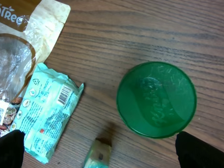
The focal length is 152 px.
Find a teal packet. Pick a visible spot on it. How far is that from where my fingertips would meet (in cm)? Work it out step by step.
Where the fingertips would meet: at (103, 138), depth ≈ 9.5 cm
Teal packet: at (49, 117), depth ≈ 21.4 cm
Forward = object depth - fingertip depth = 21.4 - 9.5 = 11.9 cm
Right of the fingertips ≈ -7.6 cm
Down from the fingertips ≈ 1.3 cm
Straight-line distance = √(forward² + right² + down²) = √(11.9² + (-7.6)² + 1.3²) = 14.2 cm
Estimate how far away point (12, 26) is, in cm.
20.7
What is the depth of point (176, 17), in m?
0.20
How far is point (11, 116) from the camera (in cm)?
22.6
